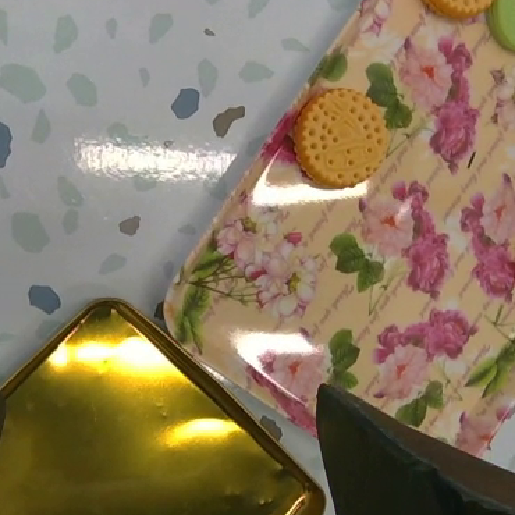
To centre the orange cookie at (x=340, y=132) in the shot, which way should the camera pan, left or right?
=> Right
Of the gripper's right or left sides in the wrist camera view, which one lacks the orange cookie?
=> Left
